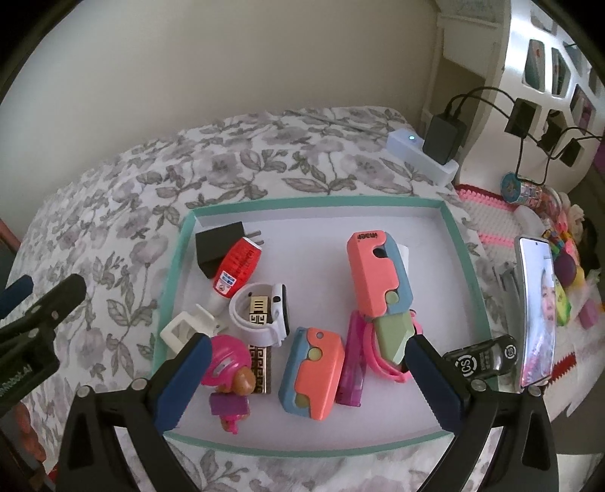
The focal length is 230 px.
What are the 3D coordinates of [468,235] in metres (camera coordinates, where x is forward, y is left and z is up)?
(0.240, -0.204, 0.039)

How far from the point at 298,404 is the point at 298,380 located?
0.019 metres

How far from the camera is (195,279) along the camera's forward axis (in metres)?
0.226

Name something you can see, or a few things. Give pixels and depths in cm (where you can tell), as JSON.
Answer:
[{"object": "black charger", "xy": [217, 246], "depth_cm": 21.0}, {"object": "red tube", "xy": [236, 271], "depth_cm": 19.1}, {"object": "phone", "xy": [537, 314]}, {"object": "white watch", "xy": [265, 314], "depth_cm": 18.3}, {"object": "shallow tray", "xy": [181, 248], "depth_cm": 22.0}]

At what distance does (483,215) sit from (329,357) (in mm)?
307

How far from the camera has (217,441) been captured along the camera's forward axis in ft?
0.486

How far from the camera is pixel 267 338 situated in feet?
0.531

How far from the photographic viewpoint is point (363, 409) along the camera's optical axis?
0.160 metres

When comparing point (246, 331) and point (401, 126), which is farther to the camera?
point (401, 126)

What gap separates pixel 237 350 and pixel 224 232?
0.412 feet

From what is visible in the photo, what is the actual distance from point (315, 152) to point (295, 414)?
0.326m

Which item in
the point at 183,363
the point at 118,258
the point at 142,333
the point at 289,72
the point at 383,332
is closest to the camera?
the point at 183,363

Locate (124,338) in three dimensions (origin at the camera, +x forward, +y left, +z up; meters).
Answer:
(0.196, 0.208, -0.082)

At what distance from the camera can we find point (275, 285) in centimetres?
18.3

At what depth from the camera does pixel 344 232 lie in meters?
0.244

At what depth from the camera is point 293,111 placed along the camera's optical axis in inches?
15.88

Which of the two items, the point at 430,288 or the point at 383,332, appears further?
the point at 430,288

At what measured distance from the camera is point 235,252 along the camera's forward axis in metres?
0.192
